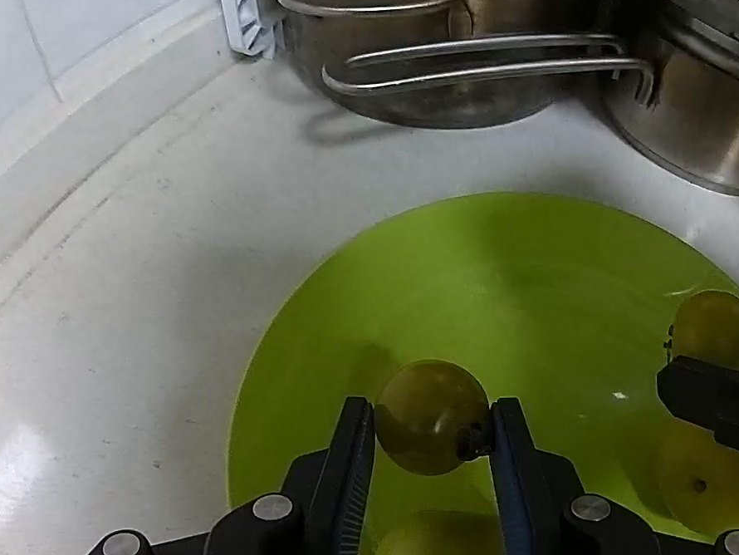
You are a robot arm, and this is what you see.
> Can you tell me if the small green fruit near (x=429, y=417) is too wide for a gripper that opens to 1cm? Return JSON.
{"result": true}
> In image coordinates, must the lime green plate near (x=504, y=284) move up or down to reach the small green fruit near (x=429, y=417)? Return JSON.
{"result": "down"}
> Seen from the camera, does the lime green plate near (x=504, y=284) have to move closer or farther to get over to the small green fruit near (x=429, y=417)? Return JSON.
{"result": "closer"}
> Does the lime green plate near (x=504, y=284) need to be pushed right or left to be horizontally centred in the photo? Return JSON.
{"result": "left"}
